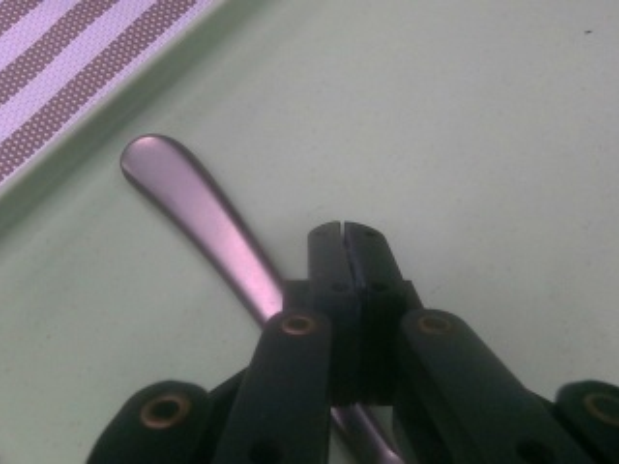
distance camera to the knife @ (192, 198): 5 inches.
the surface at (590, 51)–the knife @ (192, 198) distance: 5 inches.
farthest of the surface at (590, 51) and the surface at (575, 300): The surface at (590, 51).
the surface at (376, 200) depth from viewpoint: 5 inches.
